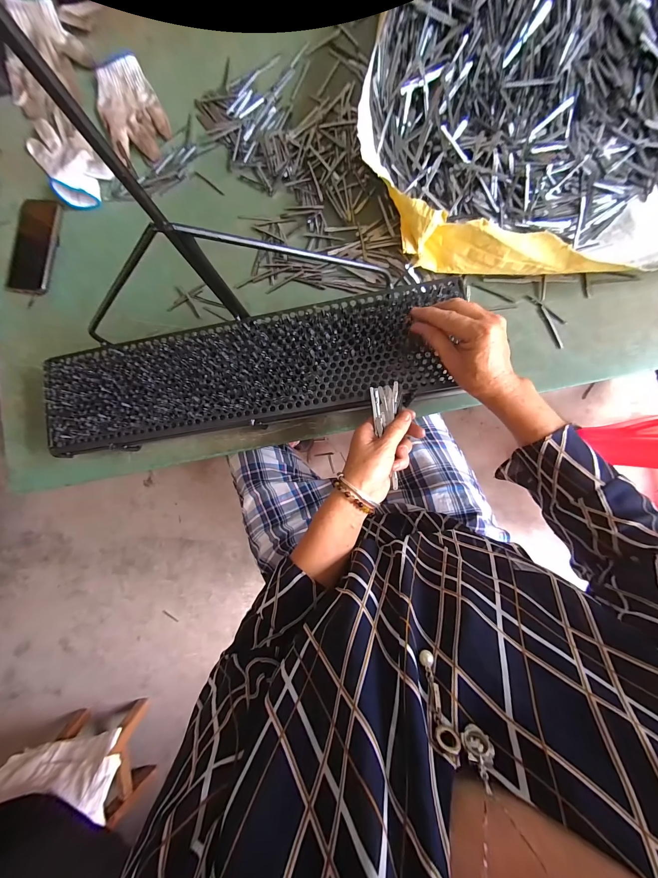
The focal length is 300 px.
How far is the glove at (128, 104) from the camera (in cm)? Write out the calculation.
Opposite edges: (108, 61), (154, 162)
Real size: about 18.8 cm
Size in pixels = sqrt((154 - 108)^2 + (162 - 61)^2) = 111 px
Depth = focal length * real size / size in pixels = 300 * 18.8 / 111 = 50.8 cm
